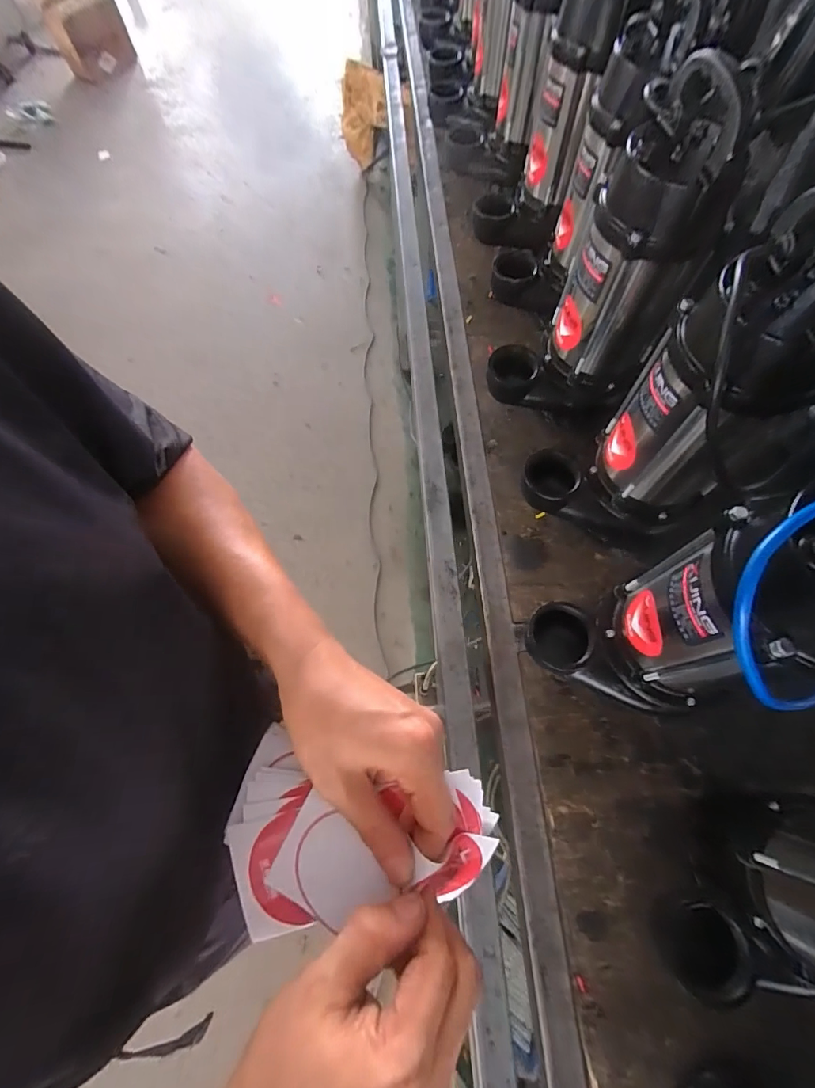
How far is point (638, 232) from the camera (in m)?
0.450
